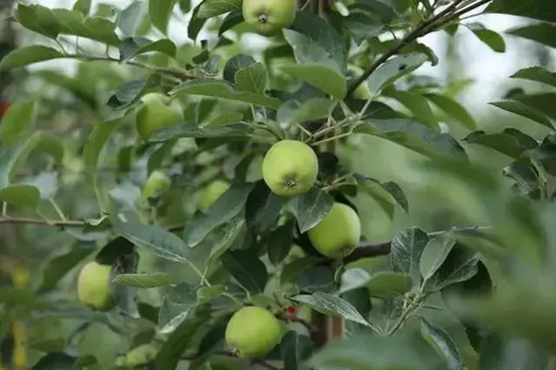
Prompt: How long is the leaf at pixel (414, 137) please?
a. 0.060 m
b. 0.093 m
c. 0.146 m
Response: b. 0.093 m

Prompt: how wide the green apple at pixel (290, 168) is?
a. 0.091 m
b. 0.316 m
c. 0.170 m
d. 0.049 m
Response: d. 0.049 m

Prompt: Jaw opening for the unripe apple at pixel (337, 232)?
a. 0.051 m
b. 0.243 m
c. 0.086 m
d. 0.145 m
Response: a. 0.051 m

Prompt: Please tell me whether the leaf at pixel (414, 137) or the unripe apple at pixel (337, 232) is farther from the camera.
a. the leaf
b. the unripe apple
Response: b. the unripe apple

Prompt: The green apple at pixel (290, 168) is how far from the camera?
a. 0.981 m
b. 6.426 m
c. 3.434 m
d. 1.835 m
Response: a. 0.981 m

